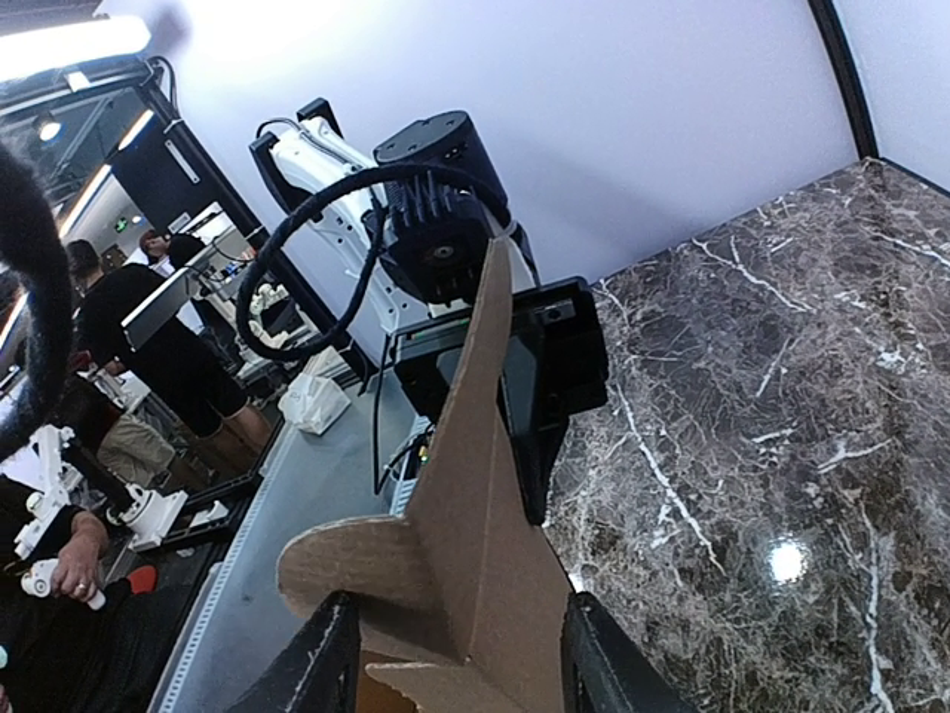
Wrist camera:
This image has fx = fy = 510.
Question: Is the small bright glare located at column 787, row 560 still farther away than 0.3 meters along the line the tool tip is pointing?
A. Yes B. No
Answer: B

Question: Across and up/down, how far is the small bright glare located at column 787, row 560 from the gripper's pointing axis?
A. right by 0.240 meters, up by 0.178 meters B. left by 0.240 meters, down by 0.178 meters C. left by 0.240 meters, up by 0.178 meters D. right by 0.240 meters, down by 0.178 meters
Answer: D

